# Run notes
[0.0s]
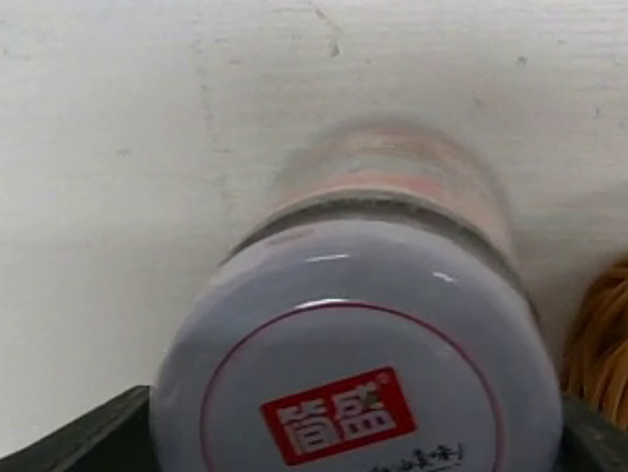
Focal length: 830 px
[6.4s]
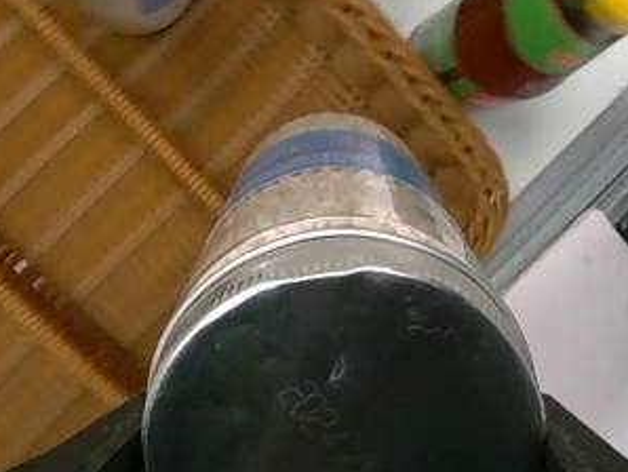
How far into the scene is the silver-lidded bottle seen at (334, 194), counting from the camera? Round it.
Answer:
0.14 m
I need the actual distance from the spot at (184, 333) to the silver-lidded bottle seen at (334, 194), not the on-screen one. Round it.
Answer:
0.04 m
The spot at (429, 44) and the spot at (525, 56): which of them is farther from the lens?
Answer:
the spot at (429, 44)
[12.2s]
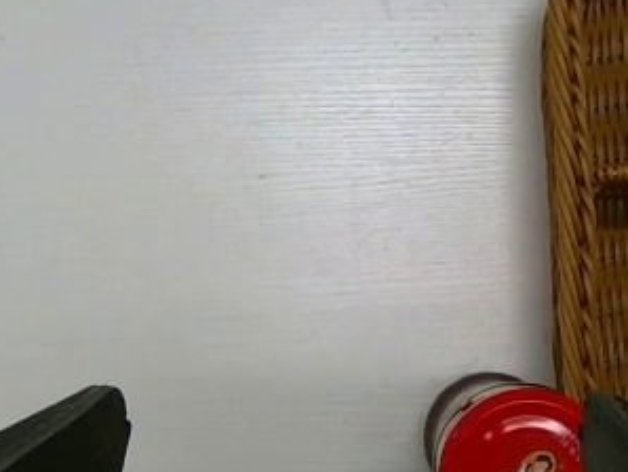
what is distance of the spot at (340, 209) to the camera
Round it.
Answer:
0.44 m
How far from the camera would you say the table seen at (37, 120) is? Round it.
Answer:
0.46 m
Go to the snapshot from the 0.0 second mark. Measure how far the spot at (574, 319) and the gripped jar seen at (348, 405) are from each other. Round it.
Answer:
0.11 m
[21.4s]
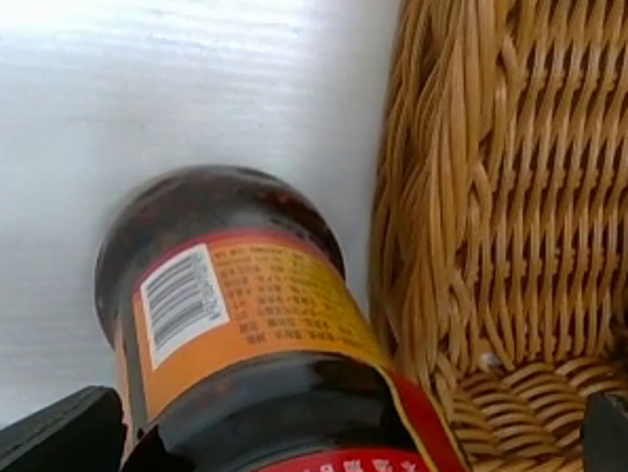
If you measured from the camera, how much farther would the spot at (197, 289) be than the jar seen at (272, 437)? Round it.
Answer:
0.05 m
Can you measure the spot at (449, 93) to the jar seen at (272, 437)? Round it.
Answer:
0.09 m
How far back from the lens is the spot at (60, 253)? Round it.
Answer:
0.23 m
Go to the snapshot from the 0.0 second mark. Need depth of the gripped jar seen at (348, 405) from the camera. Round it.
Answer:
0.12 m
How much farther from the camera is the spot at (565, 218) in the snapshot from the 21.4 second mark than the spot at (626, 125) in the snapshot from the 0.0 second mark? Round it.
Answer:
0.06 m
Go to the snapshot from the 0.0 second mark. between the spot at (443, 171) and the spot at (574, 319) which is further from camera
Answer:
the spot at (574, 319)
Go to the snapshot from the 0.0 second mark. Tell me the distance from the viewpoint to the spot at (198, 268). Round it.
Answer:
0.22 m
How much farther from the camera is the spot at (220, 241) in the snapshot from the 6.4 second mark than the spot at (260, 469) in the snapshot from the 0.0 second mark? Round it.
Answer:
0.02 m
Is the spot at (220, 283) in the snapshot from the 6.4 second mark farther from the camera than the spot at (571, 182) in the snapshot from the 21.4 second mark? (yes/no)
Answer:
no
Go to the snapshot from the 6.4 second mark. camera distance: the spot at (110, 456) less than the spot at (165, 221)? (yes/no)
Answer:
yes
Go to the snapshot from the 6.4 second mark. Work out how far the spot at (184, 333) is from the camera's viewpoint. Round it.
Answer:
0.11 m
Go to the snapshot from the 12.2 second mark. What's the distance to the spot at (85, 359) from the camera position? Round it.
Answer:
0.44 m
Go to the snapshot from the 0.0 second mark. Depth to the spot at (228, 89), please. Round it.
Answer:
0.20 m
